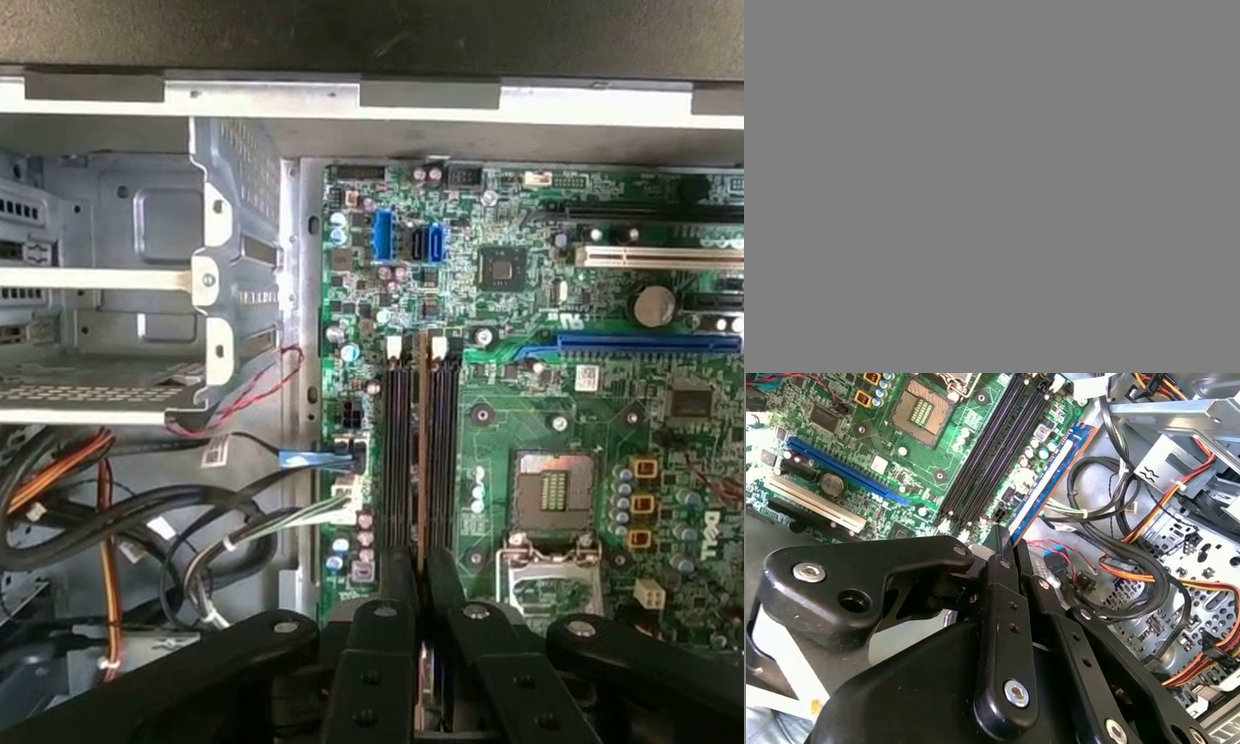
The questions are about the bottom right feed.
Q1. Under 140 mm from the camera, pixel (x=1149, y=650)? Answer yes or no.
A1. No

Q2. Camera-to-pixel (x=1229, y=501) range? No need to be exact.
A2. 246 mm

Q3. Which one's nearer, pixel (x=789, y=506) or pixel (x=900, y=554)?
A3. Pixel (x=900, y=554)

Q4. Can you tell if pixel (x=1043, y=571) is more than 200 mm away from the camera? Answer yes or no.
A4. Yes

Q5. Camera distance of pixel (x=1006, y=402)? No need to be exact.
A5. 254 mm

